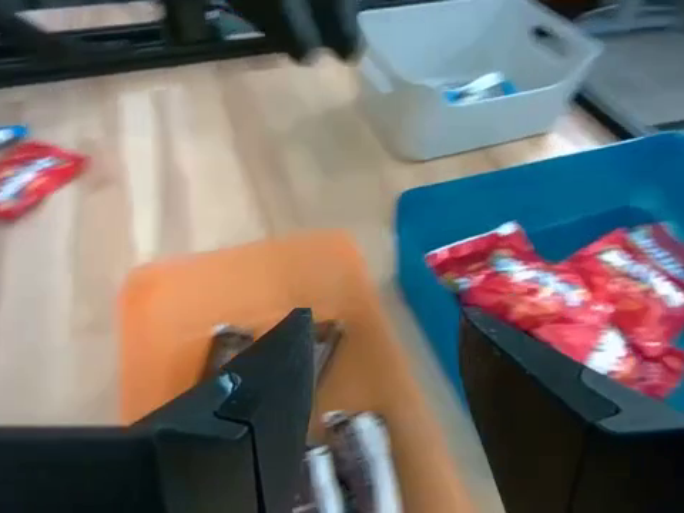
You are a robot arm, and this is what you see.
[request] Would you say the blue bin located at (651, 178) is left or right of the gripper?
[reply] Right
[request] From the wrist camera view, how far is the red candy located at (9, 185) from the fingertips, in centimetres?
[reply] About 38.0 centimetres
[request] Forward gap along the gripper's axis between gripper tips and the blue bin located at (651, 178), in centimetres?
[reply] About 27.3 centimetres
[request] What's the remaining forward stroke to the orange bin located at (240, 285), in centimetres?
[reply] About 15.5 centimetres
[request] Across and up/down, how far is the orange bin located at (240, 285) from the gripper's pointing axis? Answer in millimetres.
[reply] Left by 79 millimetres; down by 58 millimetres
